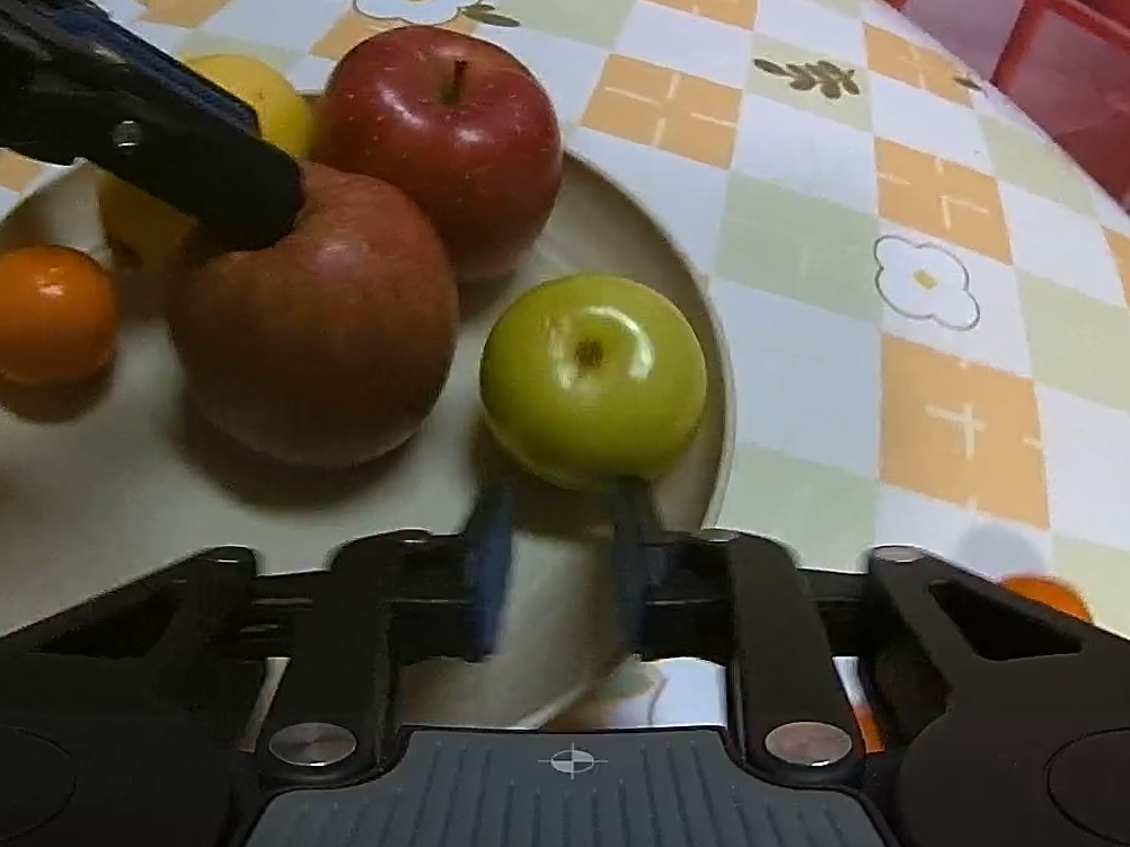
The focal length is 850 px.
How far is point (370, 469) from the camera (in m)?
0.187
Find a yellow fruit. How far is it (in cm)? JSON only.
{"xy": [140, 227], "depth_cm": 18.8}
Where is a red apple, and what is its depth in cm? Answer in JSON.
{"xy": [429, 109], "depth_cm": 19.3}
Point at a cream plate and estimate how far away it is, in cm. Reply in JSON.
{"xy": [40, 501], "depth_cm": 16.6}
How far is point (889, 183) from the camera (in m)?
0.297
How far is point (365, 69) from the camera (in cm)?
19.9
